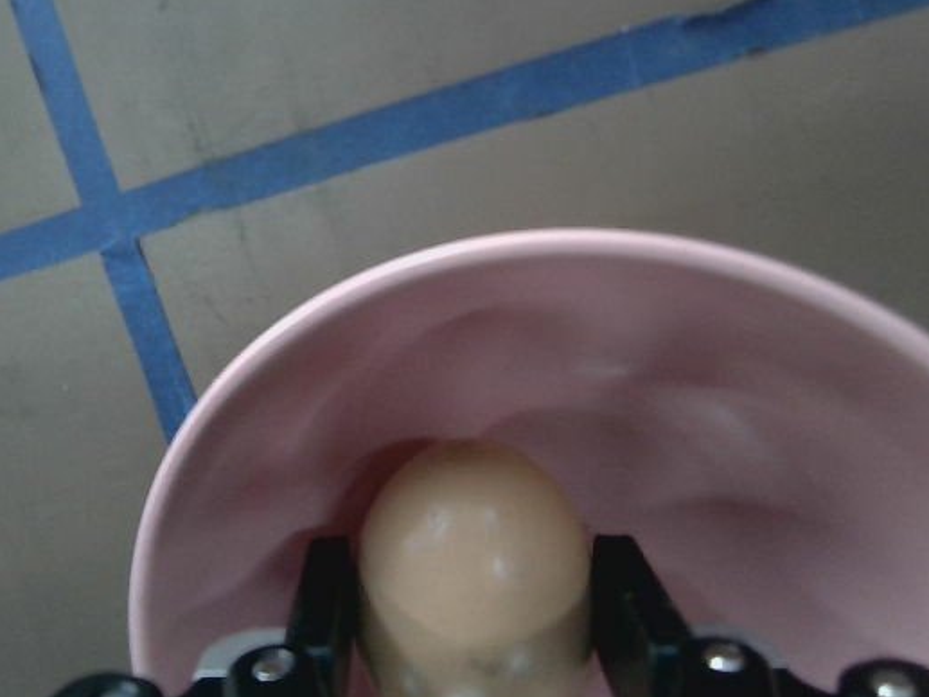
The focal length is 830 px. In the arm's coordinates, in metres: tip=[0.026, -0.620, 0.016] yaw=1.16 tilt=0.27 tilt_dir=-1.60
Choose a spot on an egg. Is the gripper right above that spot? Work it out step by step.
Egg: pixel (473, 545)
Going straight down, the gripper lands at: (468, 585)
Error right in the picture ≈ 0.005 m
Error up in the picture ≈ 0.022 m
Picture right, in the arm's axes = (cos(yaw), sin(yaw)) = (cos(1.16), sin(1.16)) = (0.399, 0.917)
Picture up, in the arm's axes = (-sin(yaw), cos(yaw)) = (-0.917, 0.399)
Move = error right · picture right + error up · picture up = 0.005 · (0.399, 0.917) + 0.022 · (-0.917, 0.399) = (-0.018, 0.013) m
Goal = tip + move = (0.026, -0.620) + (-0.018, 0.013) = (0.008, -0.607) m
Length of the move = √((-0.018)² + 0.013²) = 0.022 m
Lined up (within 0.02 m)? 0.022 ≥ 0.02, so no
